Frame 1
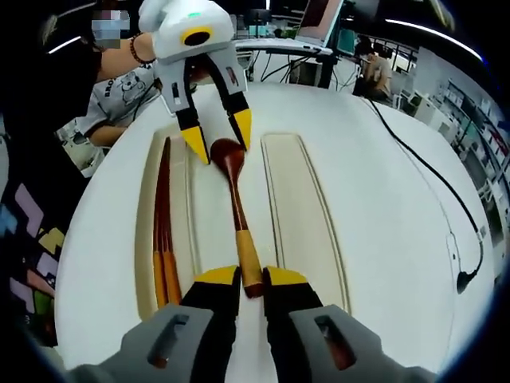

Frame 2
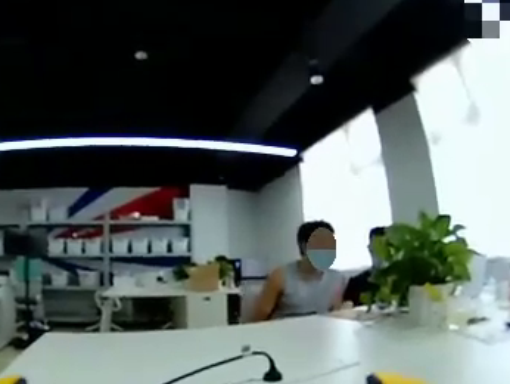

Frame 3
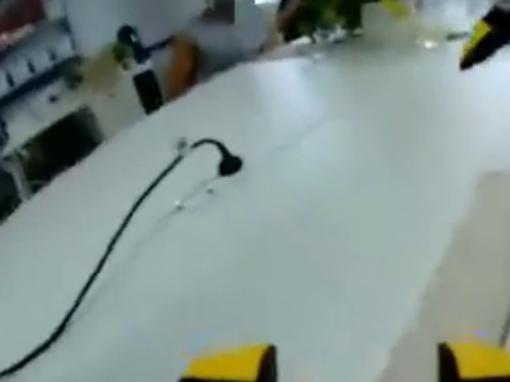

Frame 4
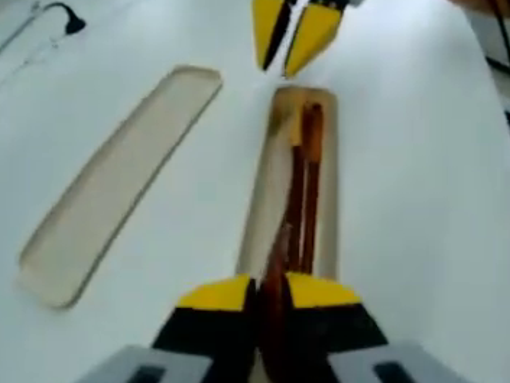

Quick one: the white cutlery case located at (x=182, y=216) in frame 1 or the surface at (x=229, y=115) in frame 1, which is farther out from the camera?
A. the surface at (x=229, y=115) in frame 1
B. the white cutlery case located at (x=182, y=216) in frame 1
A
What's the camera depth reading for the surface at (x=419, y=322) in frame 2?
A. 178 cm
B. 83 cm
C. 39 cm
B
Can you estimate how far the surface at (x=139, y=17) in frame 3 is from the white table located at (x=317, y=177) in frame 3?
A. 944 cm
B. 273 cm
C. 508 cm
C
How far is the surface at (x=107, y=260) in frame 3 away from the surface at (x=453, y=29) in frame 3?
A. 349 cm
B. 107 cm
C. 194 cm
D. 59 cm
B
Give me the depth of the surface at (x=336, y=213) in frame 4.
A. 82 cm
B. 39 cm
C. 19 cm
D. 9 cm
C
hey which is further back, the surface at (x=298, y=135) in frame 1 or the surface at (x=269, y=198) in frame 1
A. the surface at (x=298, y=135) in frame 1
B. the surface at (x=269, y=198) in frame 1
A
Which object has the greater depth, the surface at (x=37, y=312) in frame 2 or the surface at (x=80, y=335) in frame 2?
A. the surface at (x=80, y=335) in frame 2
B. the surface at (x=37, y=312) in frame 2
B
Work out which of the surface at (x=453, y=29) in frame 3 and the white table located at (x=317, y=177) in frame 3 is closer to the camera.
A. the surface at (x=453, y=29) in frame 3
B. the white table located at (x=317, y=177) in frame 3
B
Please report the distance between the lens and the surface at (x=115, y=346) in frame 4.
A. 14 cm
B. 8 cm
A
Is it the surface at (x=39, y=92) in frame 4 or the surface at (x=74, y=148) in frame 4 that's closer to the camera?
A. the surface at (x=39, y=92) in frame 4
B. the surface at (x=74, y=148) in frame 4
B
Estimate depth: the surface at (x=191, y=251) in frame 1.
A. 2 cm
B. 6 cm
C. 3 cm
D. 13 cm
D
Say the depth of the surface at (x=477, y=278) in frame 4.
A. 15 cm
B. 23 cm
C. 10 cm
A
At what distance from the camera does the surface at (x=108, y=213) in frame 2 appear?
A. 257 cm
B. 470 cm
B
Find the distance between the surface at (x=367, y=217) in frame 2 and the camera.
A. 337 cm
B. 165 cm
A
